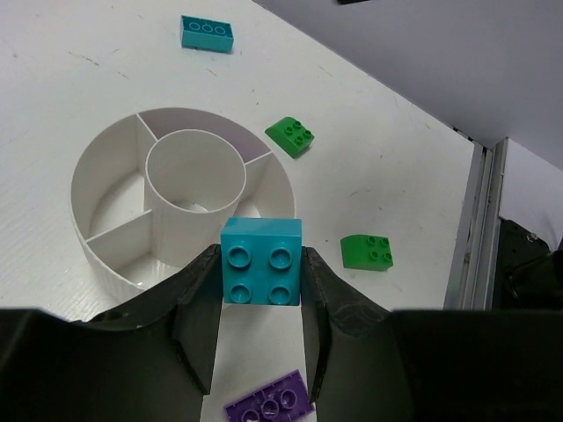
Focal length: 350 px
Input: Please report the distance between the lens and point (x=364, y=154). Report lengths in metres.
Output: About 0.445 m.
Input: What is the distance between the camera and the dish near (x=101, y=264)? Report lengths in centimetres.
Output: 19.1 cm from the camera.
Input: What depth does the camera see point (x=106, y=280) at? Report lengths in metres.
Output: 0.212 m or so.
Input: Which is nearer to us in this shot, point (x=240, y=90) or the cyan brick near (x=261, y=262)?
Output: That would be the cyan brick near (x=261, y=262).
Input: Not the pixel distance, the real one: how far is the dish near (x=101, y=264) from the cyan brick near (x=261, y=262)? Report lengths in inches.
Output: Around 4.3 in.
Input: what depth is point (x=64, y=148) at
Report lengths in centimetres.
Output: 31.7 cm, roughly.
